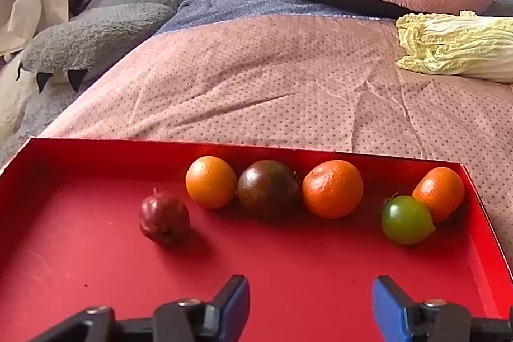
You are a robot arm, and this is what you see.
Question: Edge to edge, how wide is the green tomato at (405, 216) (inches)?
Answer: 1.2 in

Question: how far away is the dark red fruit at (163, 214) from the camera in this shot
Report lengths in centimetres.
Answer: 23.2 cm

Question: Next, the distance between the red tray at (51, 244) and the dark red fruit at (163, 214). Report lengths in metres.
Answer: 0.089 m

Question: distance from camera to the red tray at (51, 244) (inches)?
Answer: 9.3 in

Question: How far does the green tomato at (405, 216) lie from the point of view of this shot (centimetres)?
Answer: 25.3 cm

